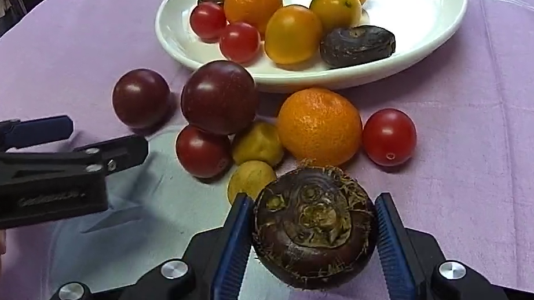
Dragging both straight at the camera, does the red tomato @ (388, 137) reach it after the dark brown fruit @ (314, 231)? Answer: Yes
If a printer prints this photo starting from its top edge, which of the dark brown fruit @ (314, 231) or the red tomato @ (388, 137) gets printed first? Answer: The red tomato
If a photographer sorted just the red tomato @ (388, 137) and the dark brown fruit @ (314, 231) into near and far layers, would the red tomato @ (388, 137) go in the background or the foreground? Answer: The background
